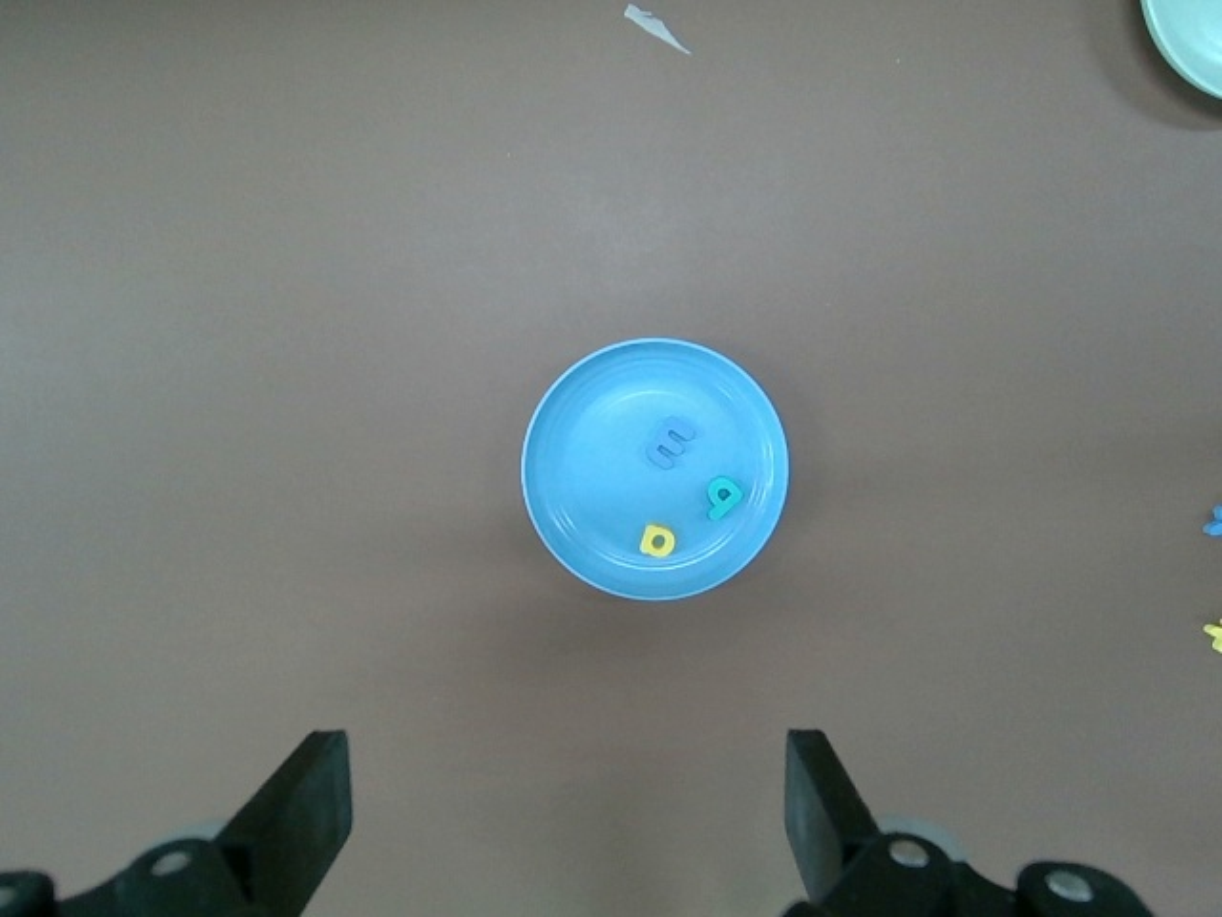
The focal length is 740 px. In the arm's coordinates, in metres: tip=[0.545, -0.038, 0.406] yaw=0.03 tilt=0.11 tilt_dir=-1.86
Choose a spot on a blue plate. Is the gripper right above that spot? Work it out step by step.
Blue plate: at (655, 457)
Spot straight below the gripper: (620, 447)
Error right in the picture ≈ 0.027 m
Error up in the picture ≈ -0.008 m
Picture right, in the arm's axes = (cos(yaw), sin(yaw)) = (cos(0.03), sin(0.03)) = (1.000, 0.030)
Picture up, in the arm's axes = (-sin(yaw), cos(yaw)) = (-0.030, 1.000)
Move = error right × picture right + error up × picture up = 0.027 × (1.000, 0.030) + (-0.008) × (-0.030, 1.000) = (0.027, -0.007) m
New position = tip + move = (0.545, -0.038) + (0.027, -0.007) = (0.572, -0.045) m
Distance to move = √(0.027² + (-0.007)²) = 0.028 m
Lined up (within 0.02 m)? 0.028 ≥ 0.02, so no
